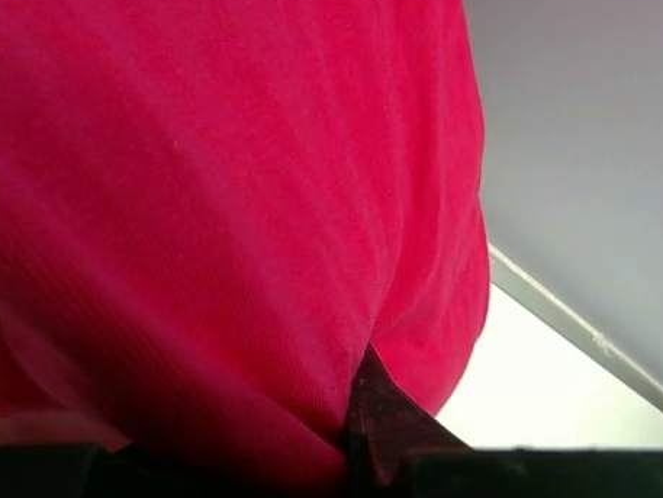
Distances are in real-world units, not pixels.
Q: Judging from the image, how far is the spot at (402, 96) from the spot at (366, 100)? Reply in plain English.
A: Best guess: 0.025 m.
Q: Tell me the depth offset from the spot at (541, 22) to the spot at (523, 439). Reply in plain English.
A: 0.205 m.
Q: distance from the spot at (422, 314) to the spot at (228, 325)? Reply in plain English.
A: About 0.113 m.
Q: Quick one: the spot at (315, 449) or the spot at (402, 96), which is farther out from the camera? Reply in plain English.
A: That would be the spot at (402, 96).
